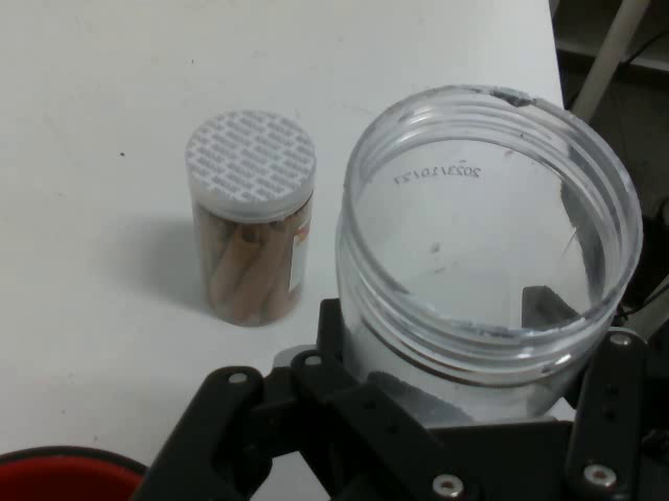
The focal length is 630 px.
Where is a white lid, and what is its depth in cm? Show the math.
Location: (249, 159)
Opposite edges: (187, 166), (315, 166)
Apparent size = 315 - 187 = 128 px
Actual size: about 6.1 cm
Depth = focal length * actual size / apparent size = 630 * 6.1 / 128 = 30.0 cm
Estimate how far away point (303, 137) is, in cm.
32.0
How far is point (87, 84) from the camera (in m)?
0.499
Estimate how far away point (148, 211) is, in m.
0.431
